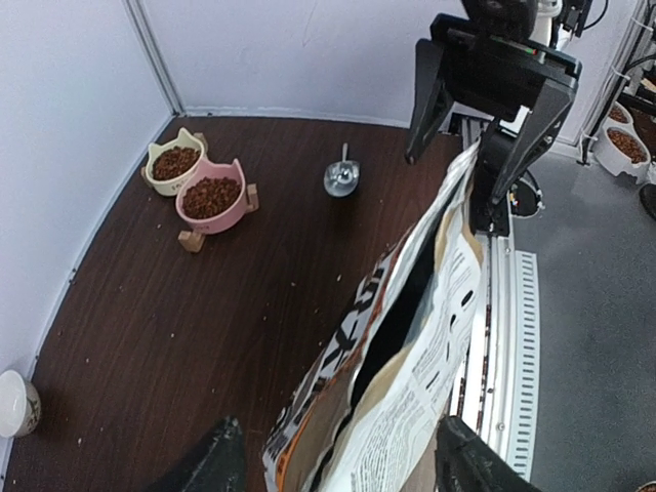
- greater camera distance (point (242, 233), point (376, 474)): point (242, 233)
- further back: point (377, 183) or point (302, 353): point (377, 183)
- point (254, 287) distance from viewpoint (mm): 515
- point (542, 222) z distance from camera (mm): 536
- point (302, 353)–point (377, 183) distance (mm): 322
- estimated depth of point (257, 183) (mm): 622
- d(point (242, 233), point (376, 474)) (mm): 449
